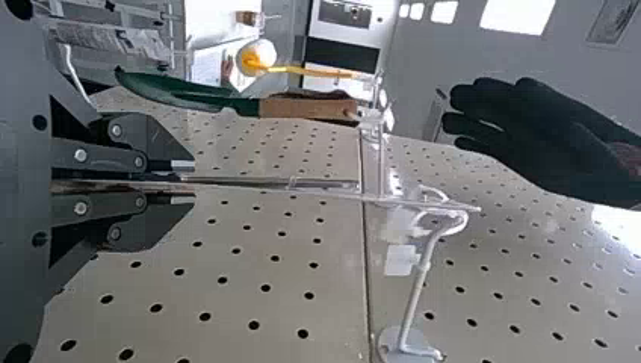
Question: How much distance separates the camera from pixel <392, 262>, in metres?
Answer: 0.156 m

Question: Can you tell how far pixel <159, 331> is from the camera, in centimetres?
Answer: 17.9 cm

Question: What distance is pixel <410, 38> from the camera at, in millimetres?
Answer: 3799 mm

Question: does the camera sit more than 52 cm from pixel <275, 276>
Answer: nope

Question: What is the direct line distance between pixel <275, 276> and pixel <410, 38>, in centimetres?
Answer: 408.9 cm

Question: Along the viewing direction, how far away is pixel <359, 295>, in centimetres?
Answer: 22.5 cm

